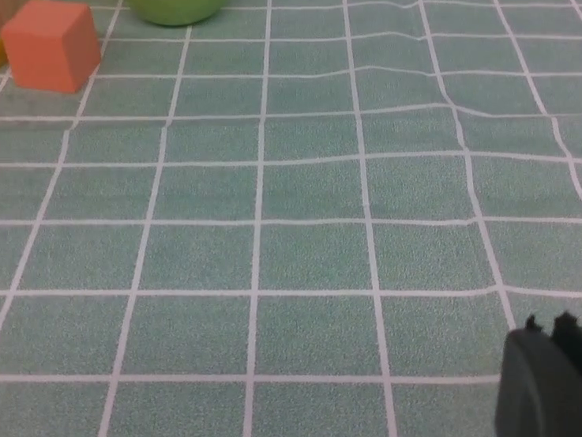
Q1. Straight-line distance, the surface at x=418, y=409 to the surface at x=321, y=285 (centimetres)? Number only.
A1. 6.4

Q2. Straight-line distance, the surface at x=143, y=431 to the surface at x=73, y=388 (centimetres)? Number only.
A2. 3.3

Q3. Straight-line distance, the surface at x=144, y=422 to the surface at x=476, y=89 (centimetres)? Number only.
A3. 24.4

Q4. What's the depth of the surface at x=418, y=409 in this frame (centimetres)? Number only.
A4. 24.4

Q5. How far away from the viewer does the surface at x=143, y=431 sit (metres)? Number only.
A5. 0.243

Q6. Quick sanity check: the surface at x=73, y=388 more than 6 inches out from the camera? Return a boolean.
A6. True

